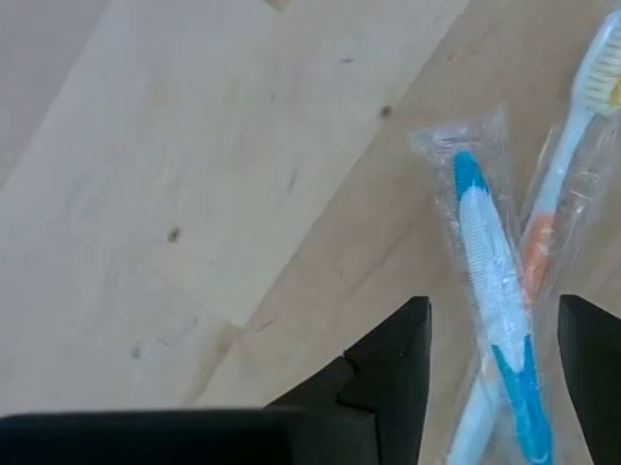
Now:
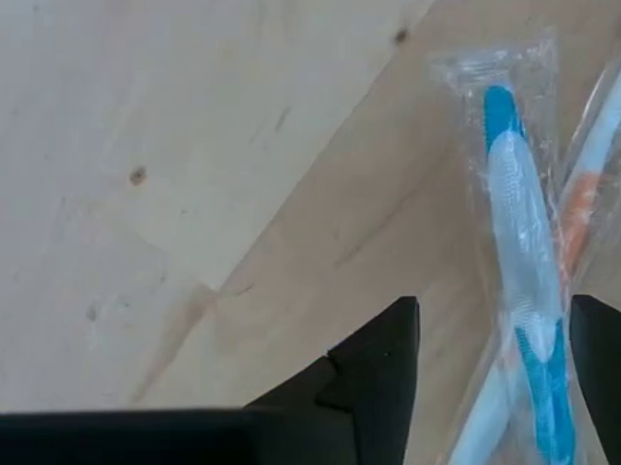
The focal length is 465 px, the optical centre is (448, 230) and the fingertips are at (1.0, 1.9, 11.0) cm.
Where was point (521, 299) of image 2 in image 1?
[495, 321]
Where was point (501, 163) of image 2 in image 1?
[469, 212]
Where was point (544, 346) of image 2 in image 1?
[516, 359]
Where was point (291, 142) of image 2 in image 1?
[299, 200]
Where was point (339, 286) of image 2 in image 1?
[344, 318]
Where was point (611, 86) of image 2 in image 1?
[557, 144]
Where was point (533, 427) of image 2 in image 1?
[513, 428]
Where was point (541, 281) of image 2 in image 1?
[509, 305]
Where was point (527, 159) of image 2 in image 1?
[490, 208]
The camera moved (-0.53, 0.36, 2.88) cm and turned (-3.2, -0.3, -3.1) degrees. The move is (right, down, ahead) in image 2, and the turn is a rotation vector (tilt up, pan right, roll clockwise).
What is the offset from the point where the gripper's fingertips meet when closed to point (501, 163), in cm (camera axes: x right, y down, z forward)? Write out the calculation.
Match in image 1: (469, 212)
Lens distortion: small
Corrected for the turn = (469, 212) rotated by (3.2, 0.3, 3.1) degrees = (473, 187)
Shift in x = 473 - 501 = -28 px
Pixels from centre = 473 - 448 = 25 px
Depth = (focal length · move right - pixels from centre · move ahead) / shift = (465 · (-0.53) - 25 · 2.88) / (-28) = (-246.45 - 72) / (-28) = -318.45 / (-28) = 11.4 cm
Right of the camera = (x - centre x) · depth / focal length = (501 - 448) · 11.4 / 465 = 1.3 cm
Down from the camera = (y - centre y) · depth / focal length = (163 - 230) · 11.4 / 465 = -1.6 cm
From the fingertips = (right, down, depth) - fingertips = (1.3, -1.6, 11.4) - (1.0, 1.9, 11.0) = (0.3, -3.5, 0.4) cm
Between the fingers? no
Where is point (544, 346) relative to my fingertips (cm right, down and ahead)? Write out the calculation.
Match in image 1: (516, 359)
Lens distortion: small
Corrected for the turn = (516, 359) rotated by (3.2, 0.3, 3.1) degrees = (511, 335)
Shift in x = 511 - 544 = -33 px
Pixels from centre = 511 - 448 = 63 px
Depth = (focal length · move right - pixels from centre · move ahead) / shift = (465 · (-0.53) - 63 · 2.88) / (-33) = (-246.45 - 181.44) / (-33) = -427.89 / (-33) = 13.0 cm
Right of the camera = (x - centre x) · depth / focal length = (544 - 448) · 13.0 / 465 = 2.7 cm
Down from the camera = (y - centre y) · depth / focal length = (346 - 230) · 13.0 / 465 = 3.2 cm
From the fingertips = (right, down, depth) - fingertips = (2.7, 3.2, 13.0) - (1.0, 1.9, 11.0) = (1.7, 1.3, 2.0) cm
Between the fingers? no
